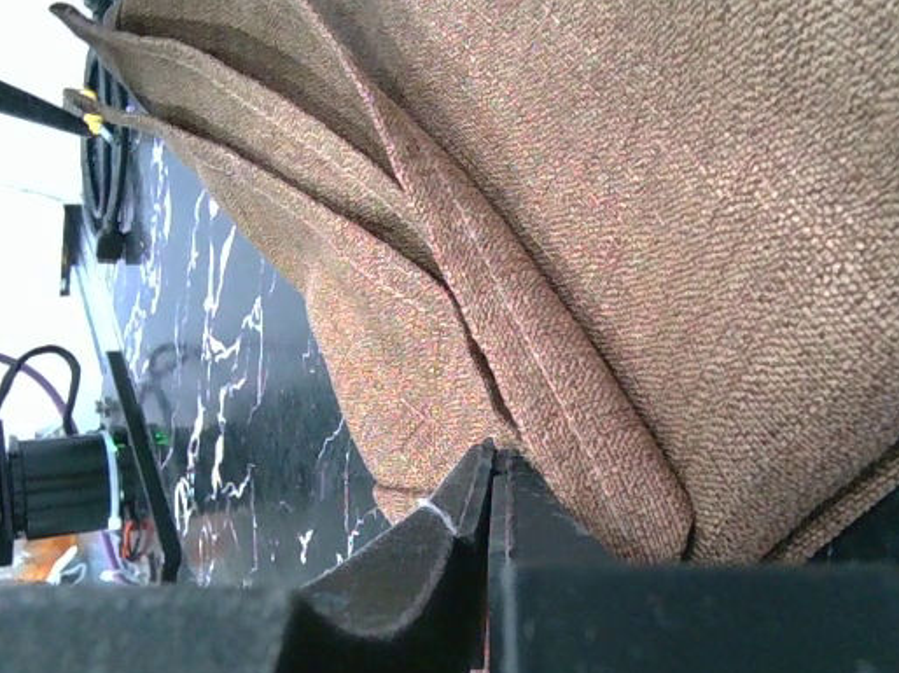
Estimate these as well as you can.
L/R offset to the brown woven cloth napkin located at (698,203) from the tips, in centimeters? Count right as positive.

3.3

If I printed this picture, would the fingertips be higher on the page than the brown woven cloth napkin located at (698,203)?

no

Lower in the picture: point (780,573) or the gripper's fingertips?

point (780,573)

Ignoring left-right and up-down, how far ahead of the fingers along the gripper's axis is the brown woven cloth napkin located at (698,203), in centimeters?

1.0

